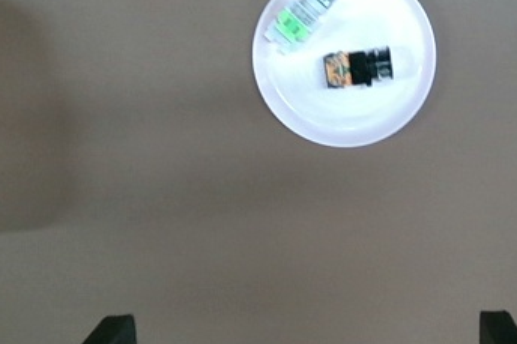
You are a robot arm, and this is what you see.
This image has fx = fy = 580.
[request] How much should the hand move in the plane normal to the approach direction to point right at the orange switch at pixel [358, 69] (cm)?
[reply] Right: 2.7 cm; up: 5.2 cm.
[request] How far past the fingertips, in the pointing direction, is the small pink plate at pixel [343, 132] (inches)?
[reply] Roughly 17.6 in.
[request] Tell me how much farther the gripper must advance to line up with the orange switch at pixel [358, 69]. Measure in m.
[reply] Roughly 0.441 m.
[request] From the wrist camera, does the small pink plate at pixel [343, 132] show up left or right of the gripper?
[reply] Right.
